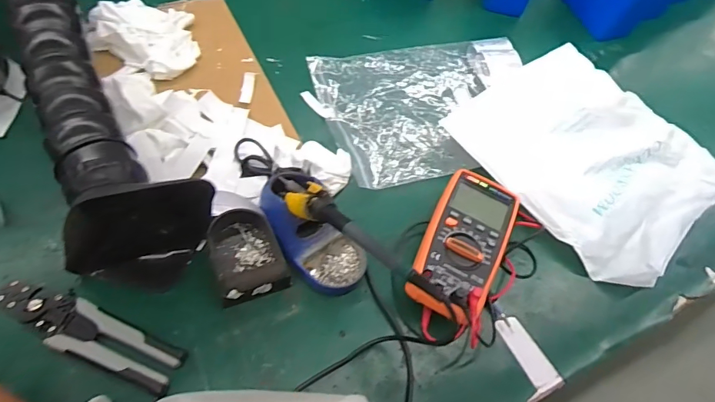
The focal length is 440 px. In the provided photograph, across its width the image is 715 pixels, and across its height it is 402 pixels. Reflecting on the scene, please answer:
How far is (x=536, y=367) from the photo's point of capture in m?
0.496

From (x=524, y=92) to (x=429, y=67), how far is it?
0.146 metres

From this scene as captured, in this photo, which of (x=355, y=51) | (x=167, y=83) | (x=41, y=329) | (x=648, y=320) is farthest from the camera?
(x=355, y=51)

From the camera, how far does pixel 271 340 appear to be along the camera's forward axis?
457 mm

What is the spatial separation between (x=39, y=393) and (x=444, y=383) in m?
0.391

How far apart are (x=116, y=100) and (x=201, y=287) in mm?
252

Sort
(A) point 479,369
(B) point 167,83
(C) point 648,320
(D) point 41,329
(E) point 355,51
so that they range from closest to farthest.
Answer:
(D) point 41,329 → (A) point 479,369 → (C) point 648,320 → (B) point 167,83 → (E) point 355,51

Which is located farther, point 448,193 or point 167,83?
point 167,83

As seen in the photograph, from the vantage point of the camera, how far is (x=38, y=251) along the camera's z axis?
454 millimetres

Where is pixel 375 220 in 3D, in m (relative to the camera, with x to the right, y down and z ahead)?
(0.022, 0.025, 0.549)

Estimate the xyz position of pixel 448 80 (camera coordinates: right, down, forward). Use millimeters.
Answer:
(134, -178, 670)

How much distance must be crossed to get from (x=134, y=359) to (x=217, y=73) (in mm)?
400

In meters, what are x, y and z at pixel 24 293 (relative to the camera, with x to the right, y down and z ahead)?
(-0.332, 0.092, 0.425)

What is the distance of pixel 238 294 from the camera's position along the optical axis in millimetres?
454

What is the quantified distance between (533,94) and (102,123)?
0.576 metres

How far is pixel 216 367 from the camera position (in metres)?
0.431

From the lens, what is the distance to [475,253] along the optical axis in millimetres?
501

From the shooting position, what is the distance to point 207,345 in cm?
44.3

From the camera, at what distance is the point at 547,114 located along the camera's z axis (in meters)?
0.654

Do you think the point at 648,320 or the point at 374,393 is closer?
the point at 374,393

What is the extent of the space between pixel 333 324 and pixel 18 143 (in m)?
0.462

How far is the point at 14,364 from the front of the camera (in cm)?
38.4

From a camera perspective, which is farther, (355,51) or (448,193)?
(355,51)
